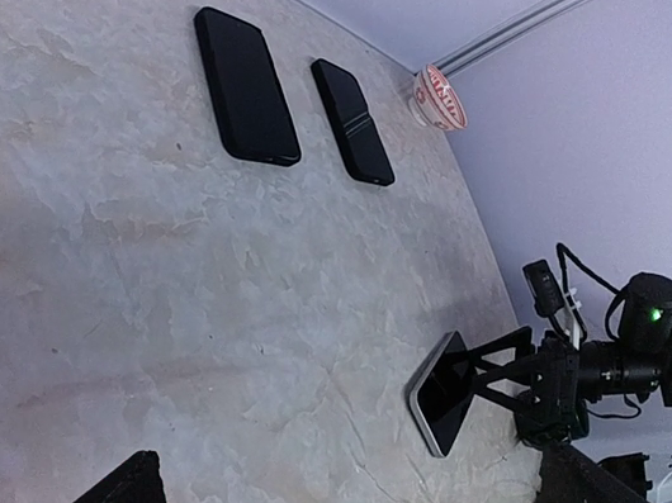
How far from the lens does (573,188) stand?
0.70 metres

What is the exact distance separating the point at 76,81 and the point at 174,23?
0.12 metres

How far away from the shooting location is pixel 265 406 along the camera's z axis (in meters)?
0.25

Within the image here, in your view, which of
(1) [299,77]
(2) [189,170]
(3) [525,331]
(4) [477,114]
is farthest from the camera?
(4) [477,114]

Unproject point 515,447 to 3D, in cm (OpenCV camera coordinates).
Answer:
(23.0, 25.3, 50.7)

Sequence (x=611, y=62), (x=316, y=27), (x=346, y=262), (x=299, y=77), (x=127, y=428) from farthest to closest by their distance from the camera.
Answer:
(x=611, y=62) > (x=316, y=27) > (x=299, y=77) > (x=346, y=262) > (x=127, y=428)

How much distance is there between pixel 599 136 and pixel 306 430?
0.69m

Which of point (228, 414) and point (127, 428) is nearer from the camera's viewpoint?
point (127, 428)

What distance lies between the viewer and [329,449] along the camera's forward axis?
10.73 inches

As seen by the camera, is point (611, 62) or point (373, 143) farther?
point (611, 62)

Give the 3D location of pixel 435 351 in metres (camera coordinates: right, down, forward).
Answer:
(0.099, 0.100, 0.433)

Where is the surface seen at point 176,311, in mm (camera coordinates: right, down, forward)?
(-85, 32, 228)

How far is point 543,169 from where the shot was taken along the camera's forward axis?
72.9 cm

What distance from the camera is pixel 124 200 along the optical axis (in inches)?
8.90

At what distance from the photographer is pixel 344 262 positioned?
1.208 feet

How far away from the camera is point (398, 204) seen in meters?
0.49

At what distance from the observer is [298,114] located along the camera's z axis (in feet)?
1.32

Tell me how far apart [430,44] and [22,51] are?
712 mm

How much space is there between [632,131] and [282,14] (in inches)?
23.39

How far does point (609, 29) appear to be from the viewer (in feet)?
2.10

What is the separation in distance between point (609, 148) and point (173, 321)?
2.413 feet

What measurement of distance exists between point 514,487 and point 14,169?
0.58m

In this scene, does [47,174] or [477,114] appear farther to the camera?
[477,114]
